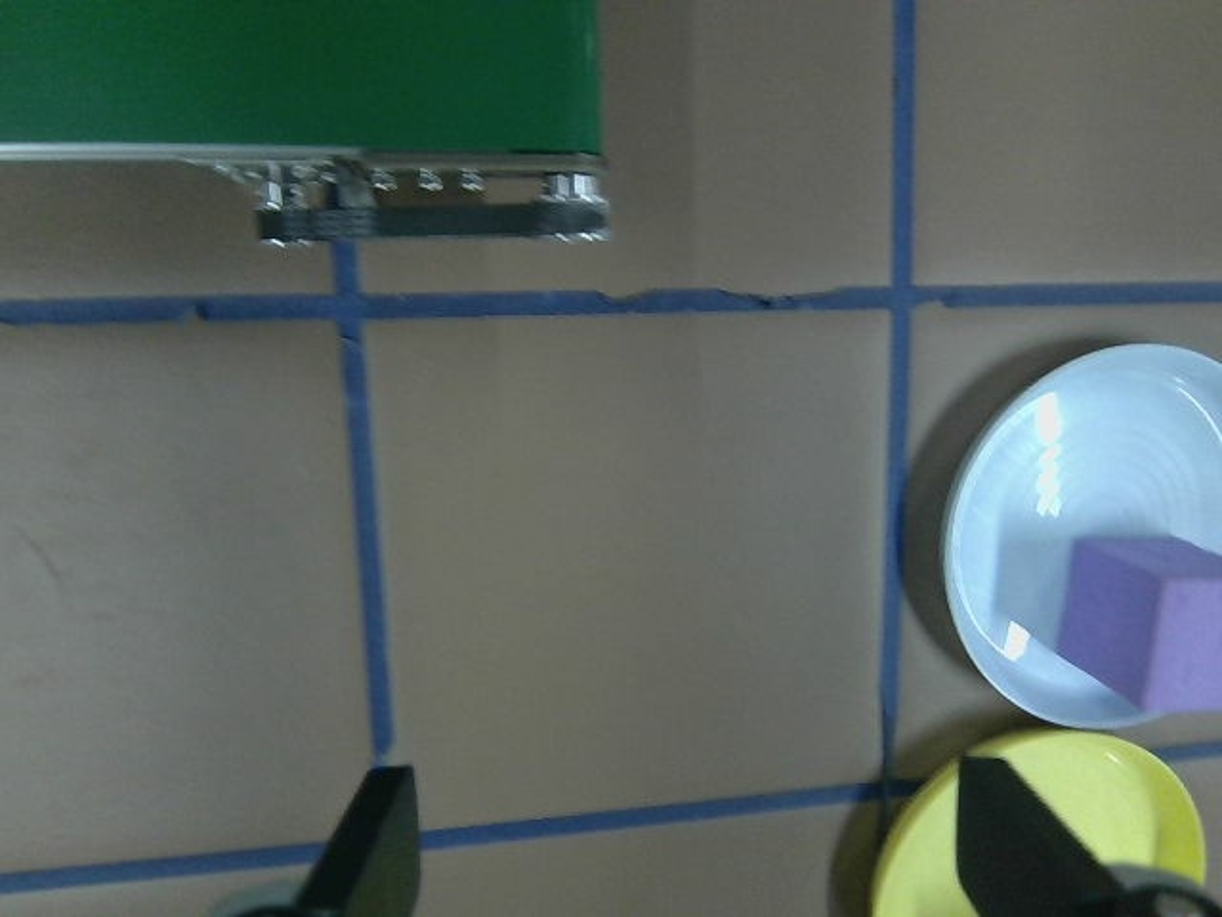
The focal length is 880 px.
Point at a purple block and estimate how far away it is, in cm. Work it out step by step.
Location: (1142, 597)
Endpoints: (1139, 539), (1139, 705)
Apparent size = 705 - 539 = 166 px
Physical size ≈ 8.1 cm
Distance = focal length × physical size / apparent size = 880 × 8.1 / 166 = 42.9 cm
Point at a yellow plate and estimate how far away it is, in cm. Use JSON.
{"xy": [1117, 797], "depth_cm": 46.5}
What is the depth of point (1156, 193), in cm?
41.2
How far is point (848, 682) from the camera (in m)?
0.432
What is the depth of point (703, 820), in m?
0.433
